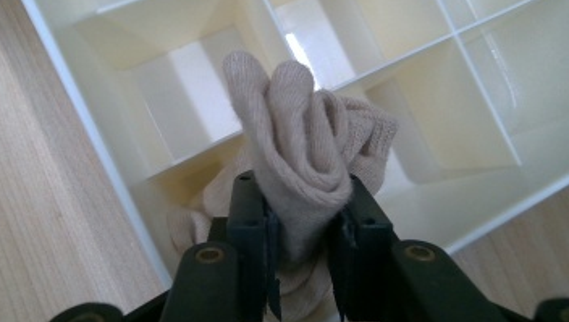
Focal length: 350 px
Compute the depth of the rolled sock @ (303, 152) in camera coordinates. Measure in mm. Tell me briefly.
Its depth is about 78 mm.
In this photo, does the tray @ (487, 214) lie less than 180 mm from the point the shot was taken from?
yes
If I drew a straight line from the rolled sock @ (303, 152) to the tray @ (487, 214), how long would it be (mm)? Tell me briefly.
approx 70 mm
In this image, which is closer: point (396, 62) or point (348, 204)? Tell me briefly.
Closer: point (348, 204)
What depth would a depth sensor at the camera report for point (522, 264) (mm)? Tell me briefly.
Looks like 190 mm.
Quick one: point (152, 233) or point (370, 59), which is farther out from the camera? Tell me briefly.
Point (370, 59), I'd say.
